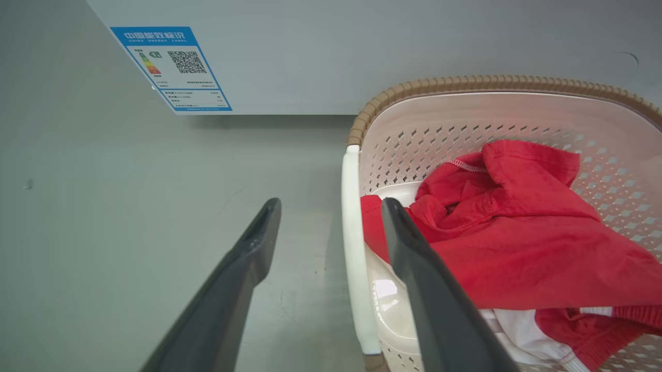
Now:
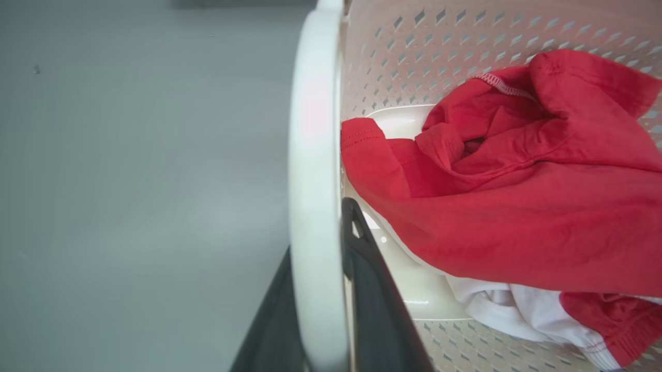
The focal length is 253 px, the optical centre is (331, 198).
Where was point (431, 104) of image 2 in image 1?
[419, 181]
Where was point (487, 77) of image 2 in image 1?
[454, 161]
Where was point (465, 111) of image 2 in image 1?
[443, 185]
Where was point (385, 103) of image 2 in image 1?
[385, 183]
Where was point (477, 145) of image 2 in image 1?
[453, 208]
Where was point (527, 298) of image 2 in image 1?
[509, 323]
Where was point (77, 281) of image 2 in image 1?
[152, 327]
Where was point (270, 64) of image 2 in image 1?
[301, 159]
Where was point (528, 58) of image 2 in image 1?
[480, 147]
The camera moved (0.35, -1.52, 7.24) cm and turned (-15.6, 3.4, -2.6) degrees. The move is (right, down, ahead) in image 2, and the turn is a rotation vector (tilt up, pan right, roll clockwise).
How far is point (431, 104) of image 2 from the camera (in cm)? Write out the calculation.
Match in image 1: (419, 181)
Lens distortion: small
Without the rotation = (419, 181) rotated by (15.6, -3.4, 2.6) degrees = (409, 114)
Disparity in x = 409 - 431 = -22 px
Pixels from centre = 409 - 331 = 78 px
Depth = (focal length * move right - pixels from centre * move ahead) / disparity = (253 * 0.35 - 78 * 7.24) / (-22) = (88.55 - 564.72) / (-22) = -476.17 / (-22) = 21.6 cm
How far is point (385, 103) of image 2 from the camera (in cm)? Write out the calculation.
Match in image 1: (385, 183)
Lens distortion: small
Without the rotation = (385, 183) rotated by (15.6, -3.4, 2.6) degrees = (374, 114)
Disparity in x = 374 - 385 = -11 px
Pixels from centre = 374 - 331 = 43 px
Depth = (focal length * move right - pixels from centre * move ahead) / disparity = (253 * 0.35 - 43 * 7.24) / (-11) = (88.55 - 311.32) / (-11) = -222.77 / (-11) = 20.3 cm
